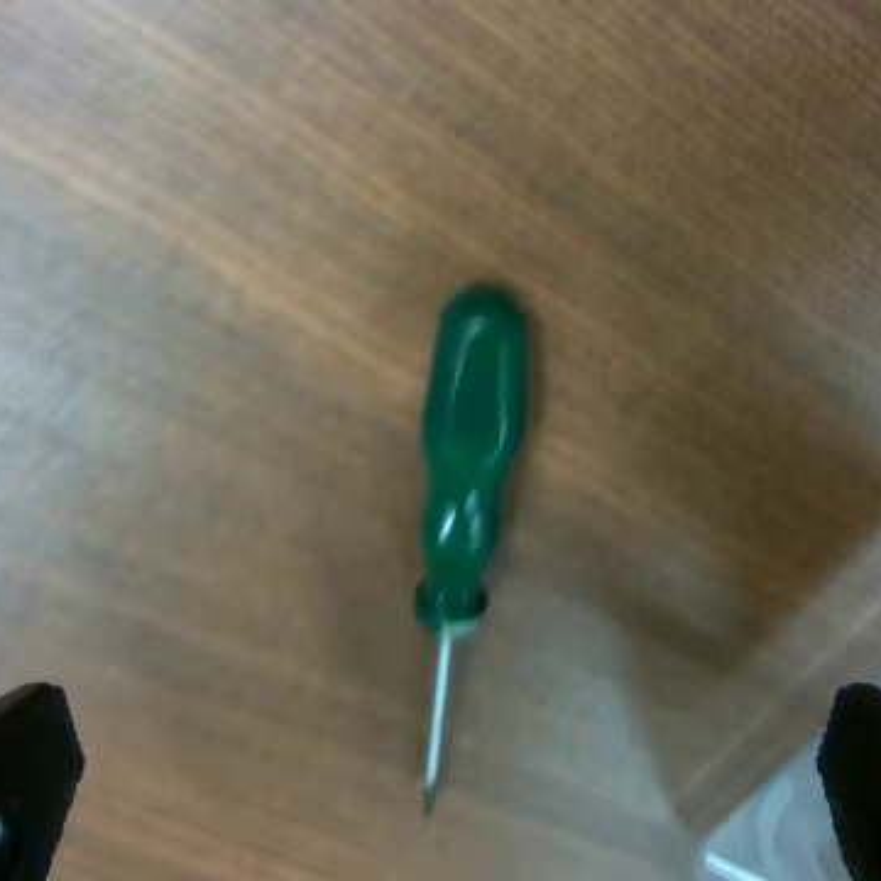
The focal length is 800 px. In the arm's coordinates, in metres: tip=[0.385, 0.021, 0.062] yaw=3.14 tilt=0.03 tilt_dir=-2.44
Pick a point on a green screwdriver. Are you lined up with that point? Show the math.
Green screwdriver: at (473, 412)
Where the gripper would land: (445, 490)
Gap right in the image ≈ 0.005 m
Gap up in the image ≈ 0.016 m
Image right, in the arm's axes = (cos(yaw), sin(yaw)) = (cos(3.14), sin(3.14)) = (-1.000, 0.002)
Image up, in the arm's axes = (-sin(yaw), cos(yaw)) = (-0.002, -1.000)
Move = gap right · image right + gap up · image up = 0.005 · (-1.000, 0.002) + 0.016 · (-0.002, -1.000) = (-0.005, -0.016) m
New position = tip + move = (0.385, 0.021) + (-0.005, -0.016) = (0.380, 0.005) m
Length of the move = √((-0.005)² + (-0.016)²) = 0.017 m
Lined up (within 0.02 m)? 0.017 < 0.02, so yes
